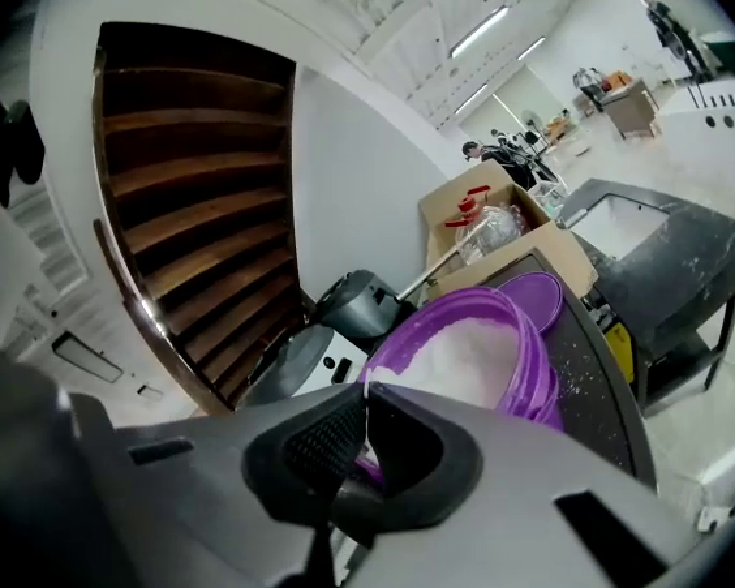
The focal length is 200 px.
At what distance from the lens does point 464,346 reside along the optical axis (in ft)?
0.580

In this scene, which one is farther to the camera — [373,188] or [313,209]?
[313,209]

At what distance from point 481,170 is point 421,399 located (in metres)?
1.360

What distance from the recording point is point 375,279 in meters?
1.407

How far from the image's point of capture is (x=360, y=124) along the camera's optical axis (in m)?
1.090

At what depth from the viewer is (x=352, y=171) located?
127.6 centimetres

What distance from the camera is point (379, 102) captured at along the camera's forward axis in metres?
1.126

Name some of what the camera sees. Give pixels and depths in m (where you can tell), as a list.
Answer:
- cardboard box (447, 223): 0.647 m
- red-capped clear bottle (493, 231)

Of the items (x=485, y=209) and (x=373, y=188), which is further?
(x=373, y=188)

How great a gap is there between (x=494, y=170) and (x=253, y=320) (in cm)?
215.9

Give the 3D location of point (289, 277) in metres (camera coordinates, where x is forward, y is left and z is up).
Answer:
(1.927, 0.787, 0.169)

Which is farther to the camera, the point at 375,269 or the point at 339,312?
the point at 375,269

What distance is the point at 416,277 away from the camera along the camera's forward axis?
157.0cm

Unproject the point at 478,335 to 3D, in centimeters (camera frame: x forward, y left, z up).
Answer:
(16.7, -10.3, -3.9)

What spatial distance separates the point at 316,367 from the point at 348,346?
226 mm

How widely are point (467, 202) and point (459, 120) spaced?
515.5 cm

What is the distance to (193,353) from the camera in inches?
43.00

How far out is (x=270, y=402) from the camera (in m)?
0.581
